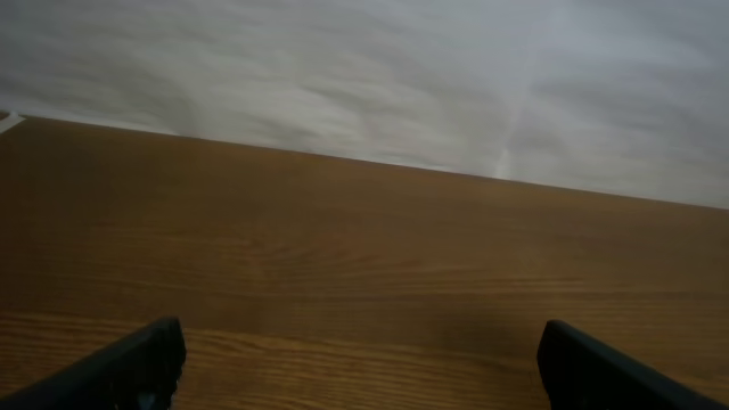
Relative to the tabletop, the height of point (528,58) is 20 cm.
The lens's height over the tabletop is 25 cm.
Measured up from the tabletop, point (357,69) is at 15 cm.
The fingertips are 17 cm off the tabletop.
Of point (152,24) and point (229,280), point (229,280) is lower.
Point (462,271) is 0 cm above the tabletop.
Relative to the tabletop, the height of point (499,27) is 24 cm.
